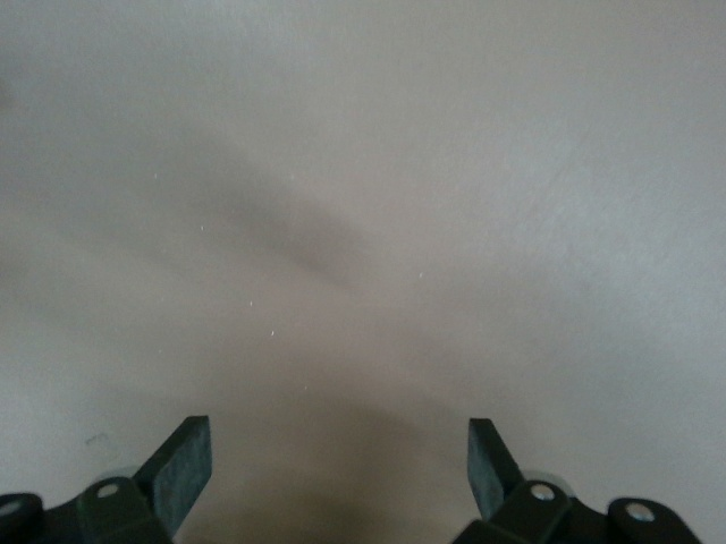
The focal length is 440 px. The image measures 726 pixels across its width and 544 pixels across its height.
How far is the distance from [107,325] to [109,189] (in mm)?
98

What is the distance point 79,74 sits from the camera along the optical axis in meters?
0.262

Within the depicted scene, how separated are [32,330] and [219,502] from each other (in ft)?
0.637

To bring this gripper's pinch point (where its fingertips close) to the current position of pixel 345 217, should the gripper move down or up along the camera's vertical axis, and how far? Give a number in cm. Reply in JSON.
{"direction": "up", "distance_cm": 10.0}

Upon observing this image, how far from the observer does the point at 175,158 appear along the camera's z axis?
27.5cm

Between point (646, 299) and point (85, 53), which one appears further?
point (646, 299)

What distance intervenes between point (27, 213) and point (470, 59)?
29.9 cm

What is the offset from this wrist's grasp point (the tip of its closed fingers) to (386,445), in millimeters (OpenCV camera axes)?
(25, 66, 167)

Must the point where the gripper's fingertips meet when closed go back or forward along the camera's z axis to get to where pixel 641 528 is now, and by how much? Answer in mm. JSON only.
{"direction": "back", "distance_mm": 74}

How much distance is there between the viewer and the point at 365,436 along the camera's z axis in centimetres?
32.9

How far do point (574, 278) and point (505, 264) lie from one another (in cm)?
4.6

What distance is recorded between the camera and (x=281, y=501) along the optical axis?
1.155 feet

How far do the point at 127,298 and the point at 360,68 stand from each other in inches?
8.60

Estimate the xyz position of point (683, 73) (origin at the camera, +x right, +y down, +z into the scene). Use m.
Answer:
(0.179, -0.116, 0.247)

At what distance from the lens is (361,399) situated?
0.320 m

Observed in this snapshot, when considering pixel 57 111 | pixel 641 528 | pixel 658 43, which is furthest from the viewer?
pixel 57 111

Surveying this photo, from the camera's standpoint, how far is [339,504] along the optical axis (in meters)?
0.351

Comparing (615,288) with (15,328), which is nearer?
(615,288)

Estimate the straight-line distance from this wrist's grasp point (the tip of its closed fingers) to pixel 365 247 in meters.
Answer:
0.147

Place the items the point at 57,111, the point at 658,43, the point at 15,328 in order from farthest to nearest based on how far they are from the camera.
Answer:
the point at 15,328, the point at 57,111, the point at 658,43

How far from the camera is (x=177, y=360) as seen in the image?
0.318 metres

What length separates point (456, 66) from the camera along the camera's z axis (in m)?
0.251

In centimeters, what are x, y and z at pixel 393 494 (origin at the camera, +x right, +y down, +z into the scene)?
(2.1, 17.2, 34.5)

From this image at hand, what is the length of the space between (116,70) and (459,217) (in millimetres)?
226

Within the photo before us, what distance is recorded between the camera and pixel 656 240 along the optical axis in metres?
0.276

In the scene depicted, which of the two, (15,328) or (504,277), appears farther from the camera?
(15,328)

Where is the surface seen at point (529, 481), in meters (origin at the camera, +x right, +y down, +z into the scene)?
(0.041, 0.052, 0.110)
